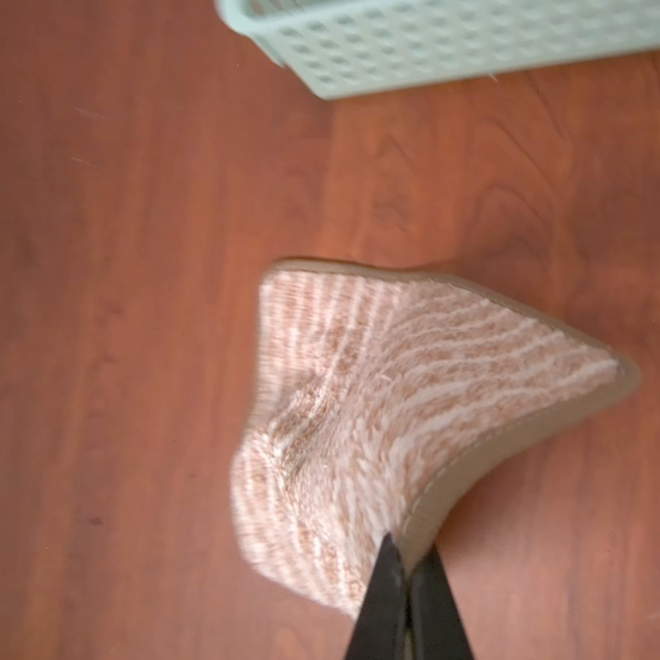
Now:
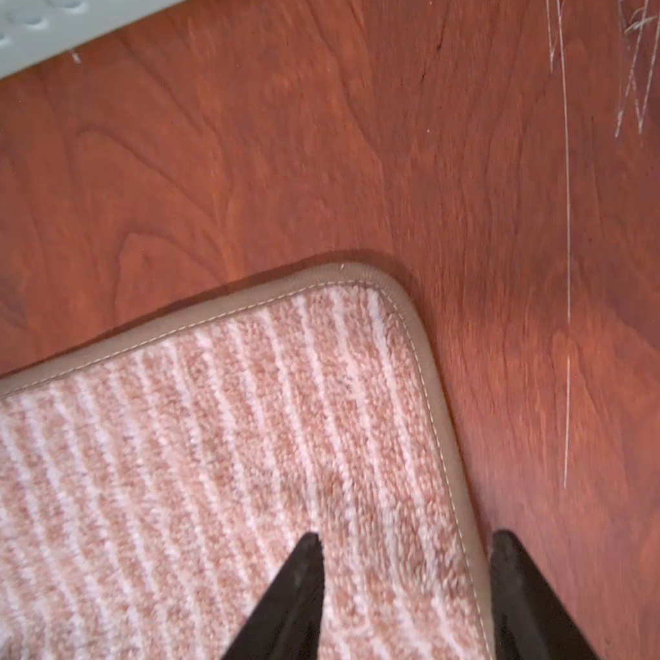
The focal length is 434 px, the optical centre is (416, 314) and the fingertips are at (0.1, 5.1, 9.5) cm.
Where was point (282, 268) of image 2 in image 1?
[595, 232]
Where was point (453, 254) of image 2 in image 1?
out of view
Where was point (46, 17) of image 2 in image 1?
[484, 57]
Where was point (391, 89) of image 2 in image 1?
out of view
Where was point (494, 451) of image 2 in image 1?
out of view
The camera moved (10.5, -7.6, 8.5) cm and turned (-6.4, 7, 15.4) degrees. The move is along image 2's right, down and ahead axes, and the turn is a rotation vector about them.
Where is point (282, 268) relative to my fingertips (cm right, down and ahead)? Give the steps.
Same point in image 1: (595, 232)
Lens distortion: small
Without the rotation = (595, 232) rotated by (6.4, -7, -15.4) degrees = (507, 147)
Parallax in x = 507 - 282 = 225 px
Pixels from centre = 507 - 416 = 91 px
Depth = (focal length * move right - pixels from centre * move ahead) / parallax = (434 * 10.5 - 91 * 8.5) / 225 = (4557 - 773.5) / 225 = 3783.5 / 225 = 16.8 cm
Right of the camera = (x - centre x) * depth / focal length = (282 - 416) * 16.8 / 434 = -5.2 cm
Down from the camera = (y - centre y) * depth / focal length = (268 - 314) * 16.8 / 434 = -1.8 cm
From the fingertips = (right, down, depth) - fingertips = (-5.2, -1.8, 16.8) - (0.1, 5.1, 9.5) = (-5.3, -6.9, 7.3) cm
Is that point where the fingertips would close? no
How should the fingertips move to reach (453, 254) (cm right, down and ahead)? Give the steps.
Same point in image 1: out of view, so can't triangulate
Depth ~ 15.9 cm
Right of the camera = (x - centre x) * depth / focal length = (453 - 416) * 15.9 / 434 = 1.4 cm
Down from the camera = (y - centre y) * depth / focal length = (254 - 314) * 15.9 / 434 = -2.2 cm
From the fingertips = (right, down, depth) - fingertips = (1.4, -2.2, 15.9) - (0.1, 5.1, 9.5) = (1.3, -7.3, 6.4) cm
Is that point where the fingertips would close? no
